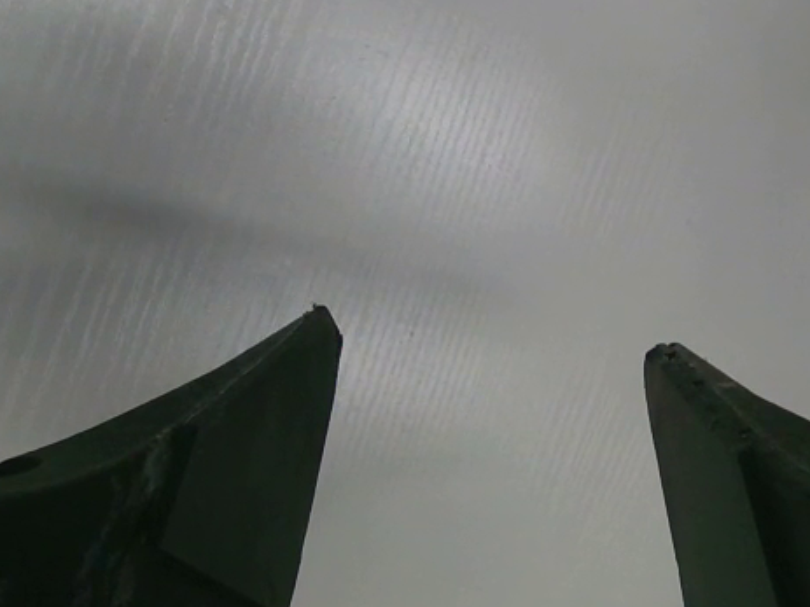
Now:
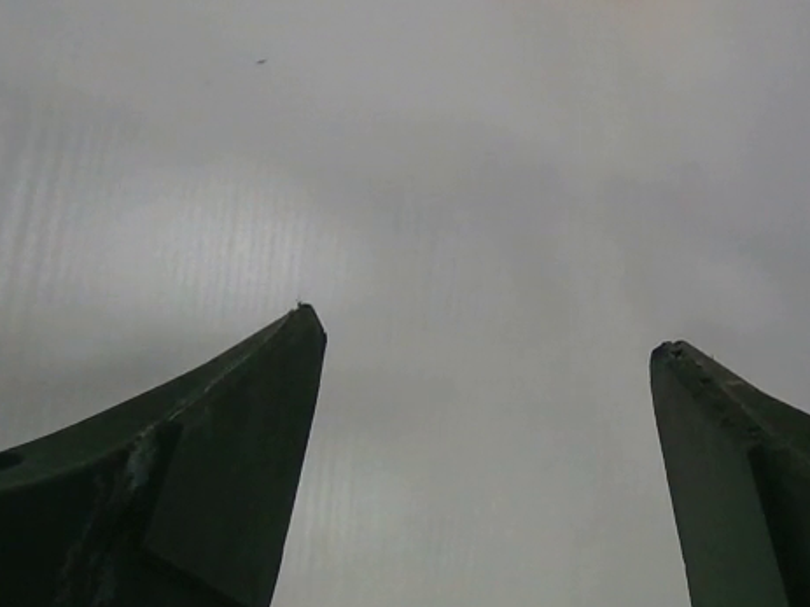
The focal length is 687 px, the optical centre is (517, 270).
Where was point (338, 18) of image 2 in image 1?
out of view
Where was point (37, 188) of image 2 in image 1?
[323, 59]
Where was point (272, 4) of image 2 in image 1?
out of view
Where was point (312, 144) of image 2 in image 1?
[589, 65]
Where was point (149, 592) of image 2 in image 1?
on the gripper
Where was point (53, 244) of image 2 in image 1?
[325, 121]
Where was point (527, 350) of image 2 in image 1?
[731, 333]
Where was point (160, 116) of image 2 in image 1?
[452, 4]
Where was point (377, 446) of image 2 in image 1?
[562, 395]
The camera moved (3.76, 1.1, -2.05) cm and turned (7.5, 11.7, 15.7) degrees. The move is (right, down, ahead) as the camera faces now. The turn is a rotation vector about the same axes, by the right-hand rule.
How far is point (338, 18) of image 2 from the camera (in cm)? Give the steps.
Same point in image 1: out of view, so can't triangulate
Depth ~ 25.7 cm
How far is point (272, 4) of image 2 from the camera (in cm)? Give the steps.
Same point in image 1: out of view, so can't triangulate
Depth ~ 23.7 cm
